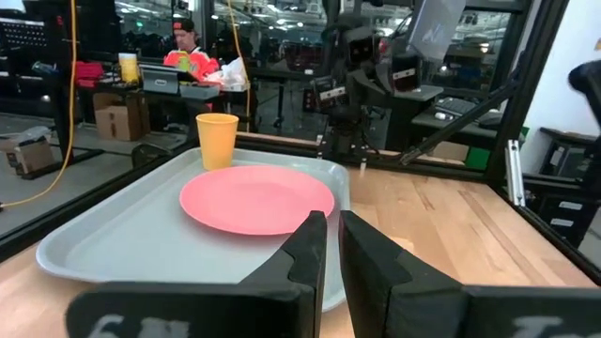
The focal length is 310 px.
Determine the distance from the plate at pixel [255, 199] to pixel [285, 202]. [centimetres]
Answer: 5.1
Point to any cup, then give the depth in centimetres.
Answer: [216, 141], 58.1 cm
